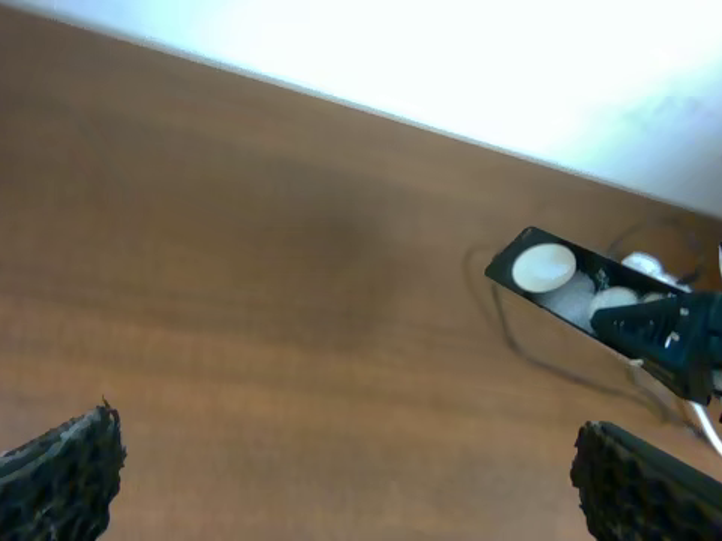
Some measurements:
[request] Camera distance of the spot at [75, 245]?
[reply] About 49.0 centimetres.
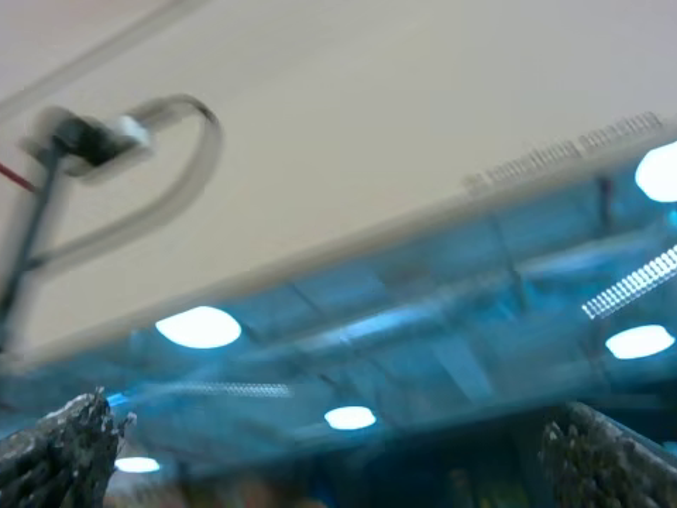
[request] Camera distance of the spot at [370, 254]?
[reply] About 116.8 centimetres.
